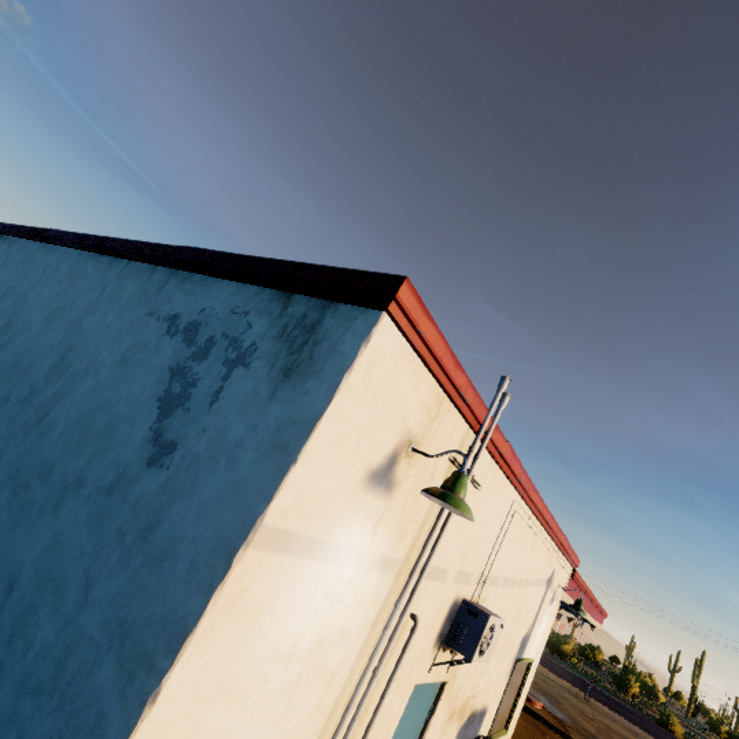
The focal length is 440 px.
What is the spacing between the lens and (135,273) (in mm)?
5452

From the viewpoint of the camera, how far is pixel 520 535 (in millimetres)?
6801

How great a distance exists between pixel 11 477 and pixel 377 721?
14.2 ft

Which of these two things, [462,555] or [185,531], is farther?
[462,555]

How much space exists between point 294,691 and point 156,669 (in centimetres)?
128

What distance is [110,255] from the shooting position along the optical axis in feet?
20.1

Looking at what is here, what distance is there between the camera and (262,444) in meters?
2.95

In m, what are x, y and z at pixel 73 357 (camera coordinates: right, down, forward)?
(-3.31, -0.13, 5.04)

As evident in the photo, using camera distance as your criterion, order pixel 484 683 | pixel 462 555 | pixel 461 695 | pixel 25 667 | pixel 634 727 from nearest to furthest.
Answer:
1. pixel 25 667
2. pixel 462 555
3. pixel 461 695
4. pixel 484 683
5. pixel 634 727

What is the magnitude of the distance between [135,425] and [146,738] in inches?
85.6

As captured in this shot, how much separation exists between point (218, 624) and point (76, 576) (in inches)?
51.5

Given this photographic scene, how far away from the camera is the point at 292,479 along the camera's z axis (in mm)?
2755

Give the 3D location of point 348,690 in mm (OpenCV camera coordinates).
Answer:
(-176, 2837, 3903)

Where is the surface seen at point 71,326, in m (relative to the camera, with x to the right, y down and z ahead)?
(-3.64, -0.52, 5.50)

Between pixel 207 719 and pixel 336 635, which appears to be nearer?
pixel 207 719

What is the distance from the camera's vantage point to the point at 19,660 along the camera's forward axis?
2993 mm

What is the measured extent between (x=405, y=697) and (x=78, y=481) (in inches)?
160

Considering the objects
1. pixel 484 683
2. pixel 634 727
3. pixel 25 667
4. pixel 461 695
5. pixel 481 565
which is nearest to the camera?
pixel 25 667

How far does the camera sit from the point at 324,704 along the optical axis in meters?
3.65

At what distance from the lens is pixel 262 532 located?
2.67 m

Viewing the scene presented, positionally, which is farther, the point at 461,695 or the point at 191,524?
the point at 461,695

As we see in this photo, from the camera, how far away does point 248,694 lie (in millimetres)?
2925

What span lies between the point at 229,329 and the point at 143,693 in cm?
253
